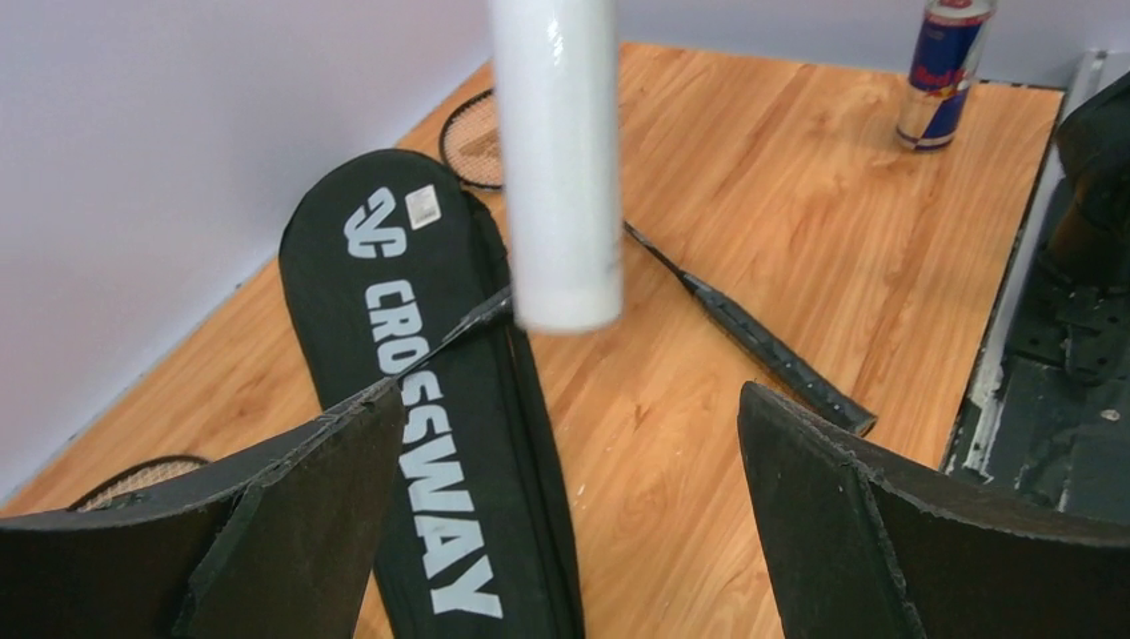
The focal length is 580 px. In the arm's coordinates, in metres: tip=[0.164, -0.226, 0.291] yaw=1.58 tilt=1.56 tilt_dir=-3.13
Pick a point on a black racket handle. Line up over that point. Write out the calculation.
Black racket handle: at (806, 382)
Spot straight below the gripper: (679, 622)
Gap right in the picture ≈ 0.111 m
Gap up in the picture ≈ 0.152 m
Picture right, in the arm's axes = (cos(yaw), sin(yaw)) = (cos(1.58), sin(1.58)) = (-0.009, 1.000)
Picture up, in the arm's axes = (-sin(yaw), cos(yaw)) = (-1.000, -0.009)
Move = gap right × picture right + gap up × picture up = 0.111 × (-0.009, 1.000) + 0.152 × (-1.000, -0.009) = (-0.153, 0.110) m
New position = tip + move = (0.164, -0.226) + (-0.153, 0.110) = (0.011, -0.116) m
Distance to move = √((-0.153)² + 0.110²) = 0.188 m
Already lined up (within 0.02 m)? 0.188 ≥ 0.02, so no
